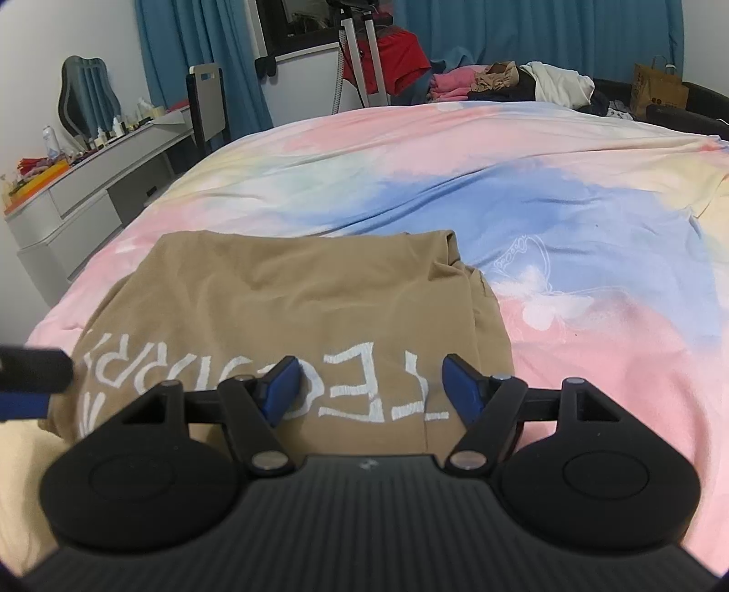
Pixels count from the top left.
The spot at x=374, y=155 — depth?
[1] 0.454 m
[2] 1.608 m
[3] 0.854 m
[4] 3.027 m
1
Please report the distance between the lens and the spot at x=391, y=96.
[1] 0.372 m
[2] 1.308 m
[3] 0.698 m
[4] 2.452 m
2
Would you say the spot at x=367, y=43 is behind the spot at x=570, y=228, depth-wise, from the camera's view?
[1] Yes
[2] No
1
